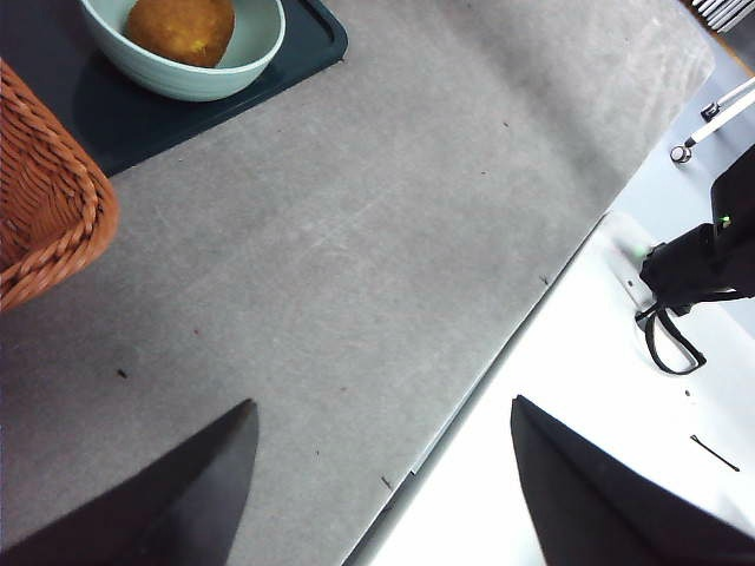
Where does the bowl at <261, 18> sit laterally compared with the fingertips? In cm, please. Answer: Best guess: 8.5 centimeters to the left.
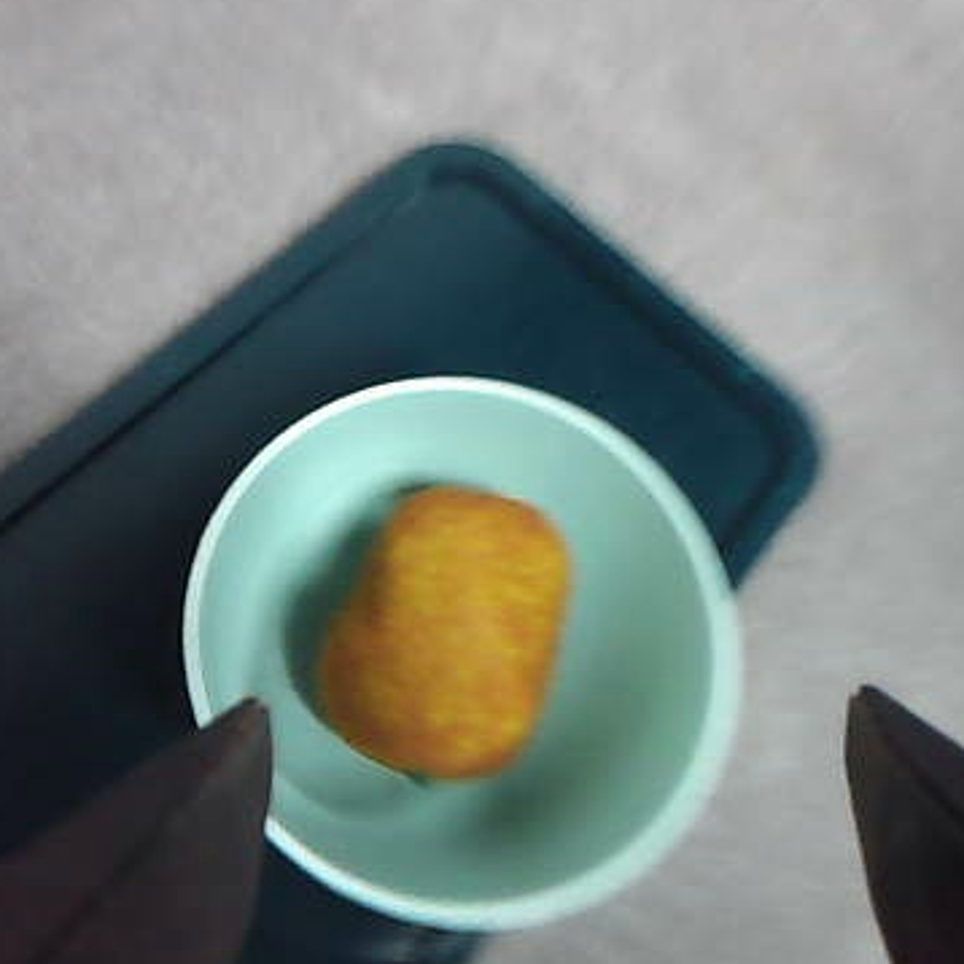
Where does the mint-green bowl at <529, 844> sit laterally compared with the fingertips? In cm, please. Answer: Best guess: 0.9 centimeters to the left.
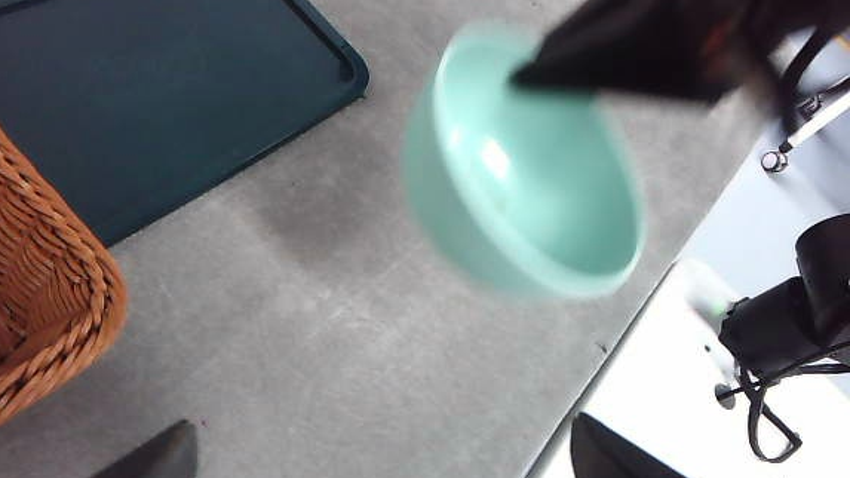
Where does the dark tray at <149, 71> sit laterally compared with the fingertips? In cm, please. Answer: Best guess: 14.7 centimeters to the left.
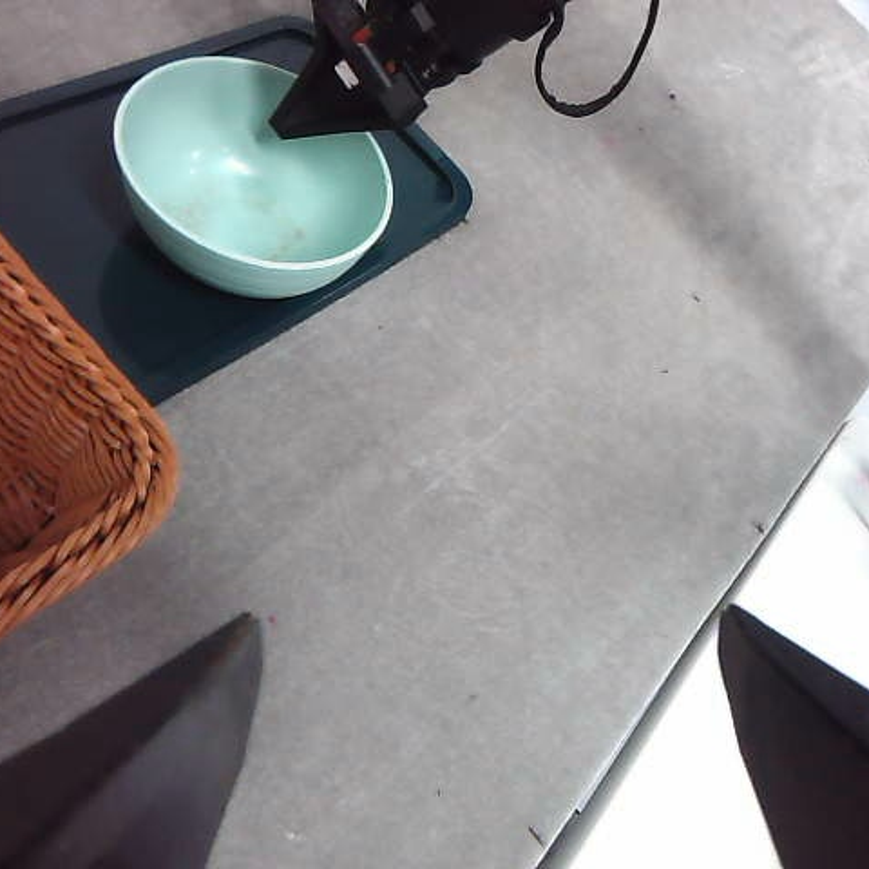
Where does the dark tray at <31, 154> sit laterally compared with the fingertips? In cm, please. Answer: Best guess: 21.7 centimeters to the left.
